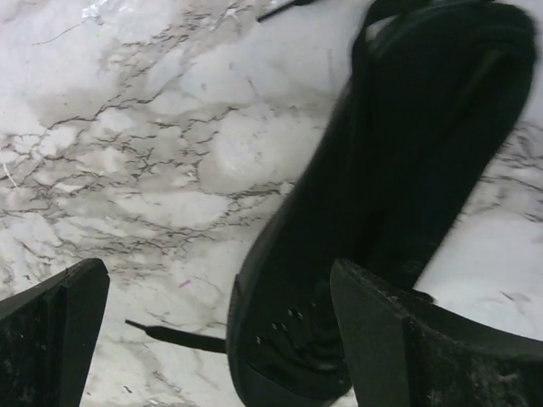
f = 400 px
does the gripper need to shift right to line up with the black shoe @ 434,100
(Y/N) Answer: Y
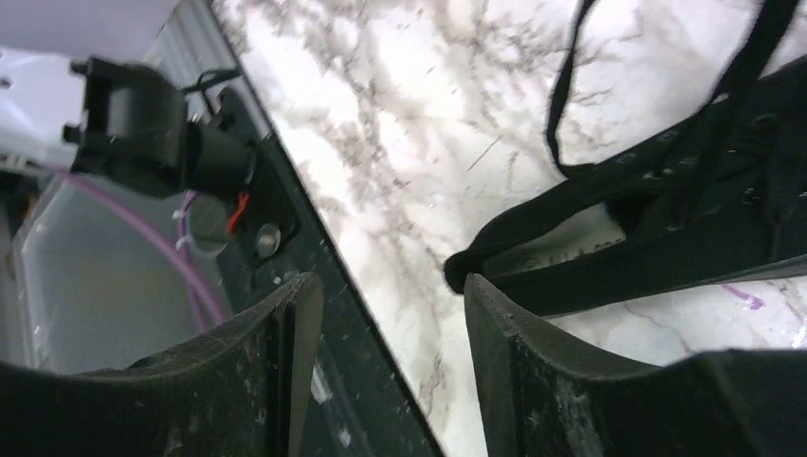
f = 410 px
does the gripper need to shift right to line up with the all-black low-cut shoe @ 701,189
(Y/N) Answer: Y
